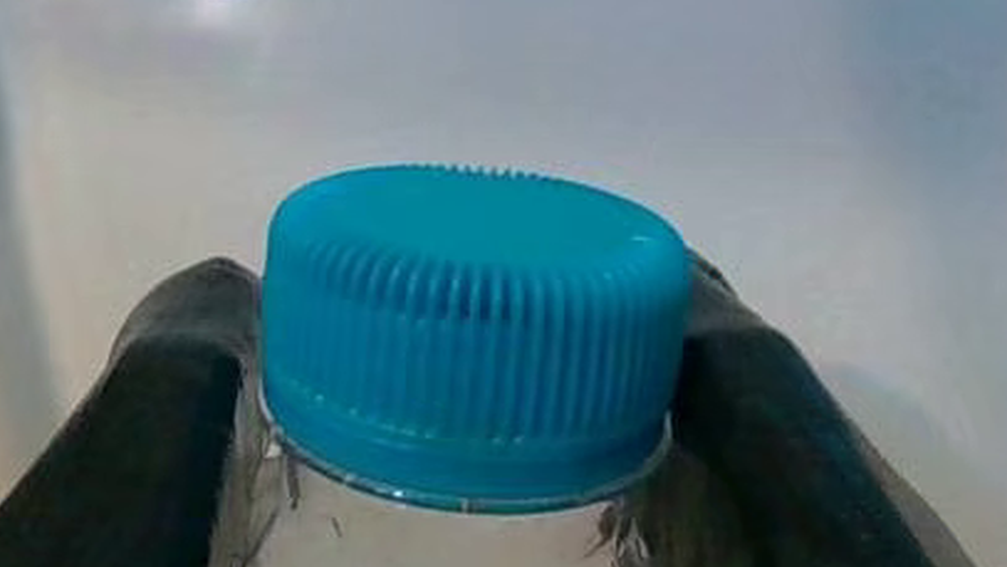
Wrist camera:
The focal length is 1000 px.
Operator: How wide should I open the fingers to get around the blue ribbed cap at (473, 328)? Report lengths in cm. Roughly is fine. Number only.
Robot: 3
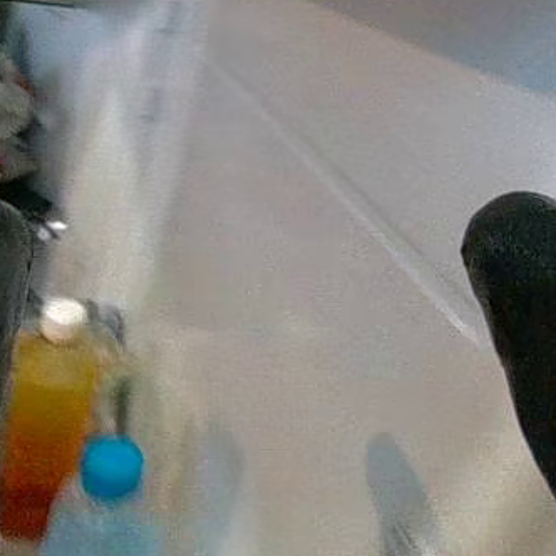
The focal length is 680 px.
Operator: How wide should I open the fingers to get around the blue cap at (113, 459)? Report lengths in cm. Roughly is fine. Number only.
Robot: 3
